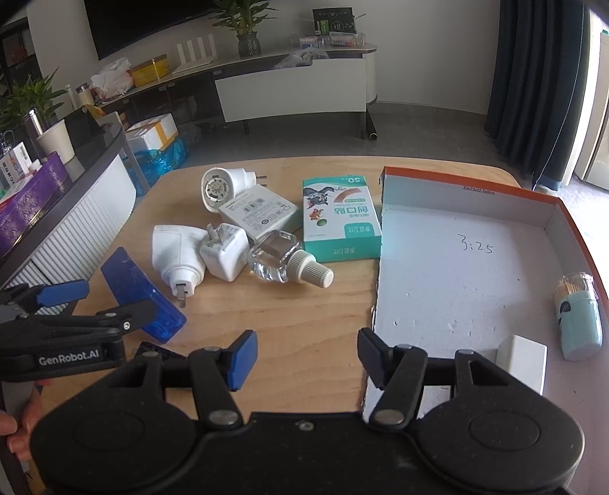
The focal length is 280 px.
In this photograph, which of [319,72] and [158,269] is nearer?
[158,269]

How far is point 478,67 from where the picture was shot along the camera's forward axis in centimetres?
106.3

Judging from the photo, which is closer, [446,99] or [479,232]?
[479,232]

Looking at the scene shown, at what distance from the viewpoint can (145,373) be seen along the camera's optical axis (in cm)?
7.4

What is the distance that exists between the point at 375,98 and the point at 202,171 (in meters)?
1.11

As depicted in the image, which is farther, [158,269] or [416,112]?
[416,112]

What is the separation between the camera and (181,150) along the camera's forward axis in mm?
1250

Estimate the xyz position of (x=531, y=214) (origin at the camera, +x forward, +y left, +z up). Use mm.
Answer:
(258, -271, 64)

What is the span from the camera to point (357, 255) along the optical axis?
25.5cm

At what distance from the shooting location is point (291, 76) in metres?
0.93

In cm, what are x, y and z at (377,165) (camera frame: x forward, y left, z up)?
(37.5, -10.0, 14.6)

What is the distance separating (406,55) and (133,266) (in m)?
1.62

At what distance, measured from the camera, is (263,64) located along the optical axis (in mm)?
980

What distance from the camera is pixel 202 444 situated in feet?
0.15

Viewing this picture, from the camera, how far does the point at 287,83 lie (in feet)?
3.14

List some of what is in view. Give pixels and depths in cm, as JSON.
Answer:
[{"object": "shallow cardboard tray", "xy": [457, 267], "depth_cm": 24.3}]

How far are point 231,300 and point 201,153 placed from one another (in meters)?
1.35

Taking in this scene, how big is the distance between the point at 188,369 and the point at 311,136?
4.578ft
